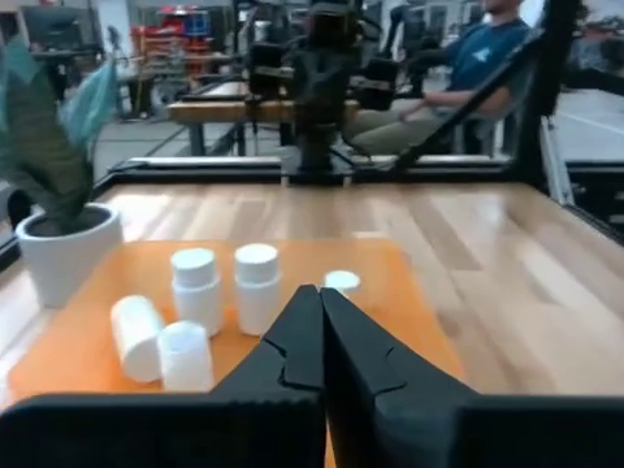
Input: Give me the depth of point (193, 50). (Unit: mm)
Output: 3853
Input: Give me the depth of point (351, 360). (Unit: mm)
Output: 69
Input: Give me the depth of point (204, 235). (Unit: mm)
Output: 551
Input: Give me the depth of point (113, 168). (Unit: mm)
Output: 759
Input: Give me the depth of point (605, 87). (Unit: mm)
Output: 860
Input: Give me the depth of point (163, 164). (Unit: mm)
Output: 794
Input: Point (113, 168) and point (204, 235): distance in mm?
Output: 331
